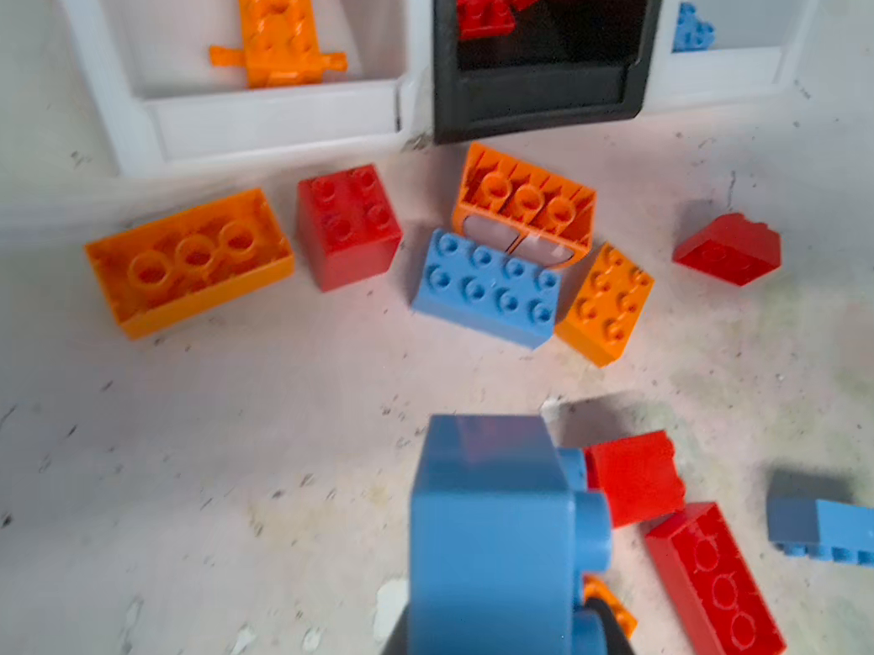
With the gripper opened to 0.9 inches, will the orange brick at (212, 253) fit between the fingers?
No.
